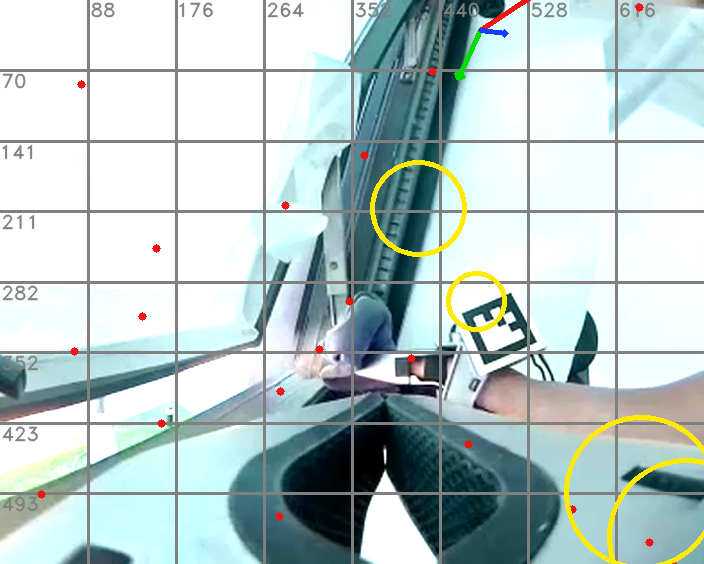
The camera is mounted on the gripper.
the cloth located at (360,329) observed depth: 28.8cm
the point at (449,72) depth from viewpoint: 33.9cm
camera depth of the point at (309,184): 32.3cm
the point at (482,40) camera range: 33.1cm
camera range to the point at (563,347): 31.0cm
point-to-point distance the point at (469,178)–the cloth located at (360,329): 26.5cm
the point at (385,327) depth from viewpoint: 30.8cm
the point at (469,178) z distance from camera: 35.2cm
